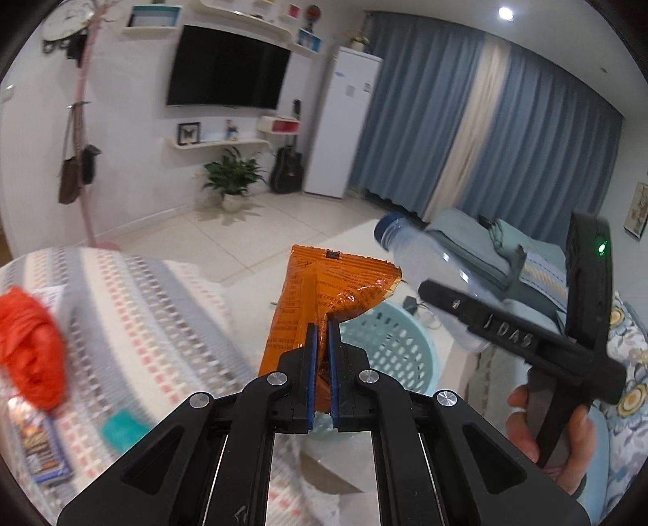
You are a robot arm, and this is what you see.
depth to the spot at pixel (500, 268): 1.36 meters
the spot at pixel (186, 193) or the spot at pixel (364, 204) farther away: The spot at pixel (364, 204)
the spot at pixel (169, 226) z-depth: 1.64 meters
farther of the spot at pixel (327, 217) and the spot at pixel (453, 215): The spot at pixel (327, 217)
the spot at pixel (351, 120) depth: 2.23 meters
